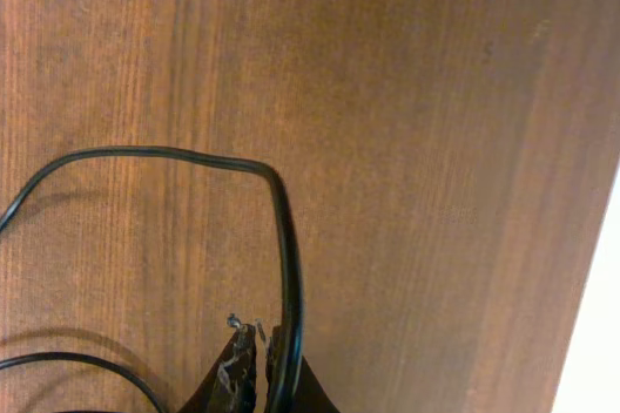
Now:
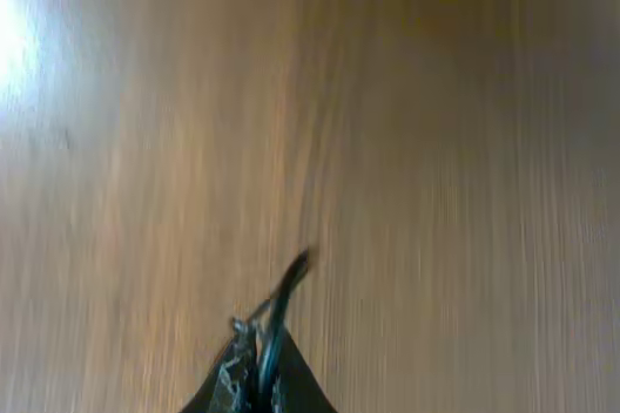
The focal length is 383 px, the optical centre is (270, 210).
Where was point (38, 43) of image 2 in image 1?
out of view
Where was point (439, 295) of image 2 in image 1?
[351, 41]
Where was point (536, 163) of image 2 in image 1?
out of view
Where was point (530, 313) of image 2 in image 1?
[438, 80]
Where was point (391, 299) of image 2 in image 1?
[297, 35]
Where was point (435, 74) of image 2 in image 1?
out of view
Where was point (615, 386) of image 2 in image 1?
[492, 161]
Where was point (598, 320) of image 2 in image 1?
[495, 99]
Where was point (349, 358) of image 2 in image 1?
[242, 96]
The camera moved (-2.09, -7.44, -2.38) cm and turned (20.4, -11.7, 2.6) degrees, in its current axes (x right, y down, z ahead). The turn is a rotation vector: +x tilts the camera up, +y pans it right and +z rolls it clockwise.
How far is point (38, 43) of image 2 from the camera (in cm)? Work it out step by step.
In image 1: out of view, so can't triangulate
Depth ≈ 21.2 cm
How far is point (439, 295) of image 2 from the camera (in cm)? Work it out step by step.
In image 1: (351, 41)
Lens distortion: small
Corrected for the turn = (351, 41) rotated by (-20.4, 11.7, -2.6) degrees = (422, 177)
Shift in y = 177 - 295 = -118 px
Pixels from centre = 177 - 210 = -33 px
Depth = (focal length · move down - pixels from centre · move ahead) / shift = (383 · (-7.44) - (-33) · (-2.38)) / (-118) = (-2849.52 - 78.54) / (-118) = -2928.06 / (-118) = 24.8 cm
